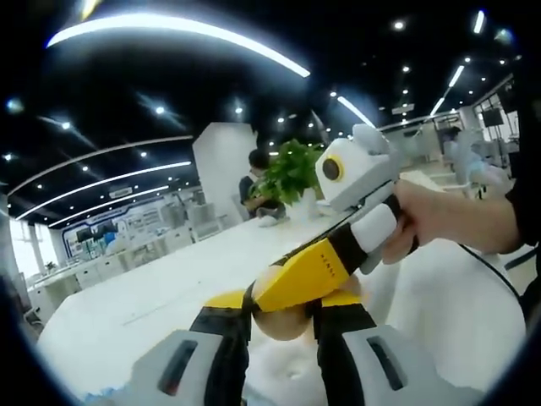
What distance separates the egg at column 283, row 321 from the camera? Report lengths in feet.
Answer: Roughly 0.3 ft
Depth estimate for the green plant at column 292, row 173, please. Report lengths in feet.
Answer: Roughly 2.2 ft
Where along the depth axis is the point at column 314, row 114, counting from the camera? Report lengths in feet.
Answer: Roughly 5.8 ft
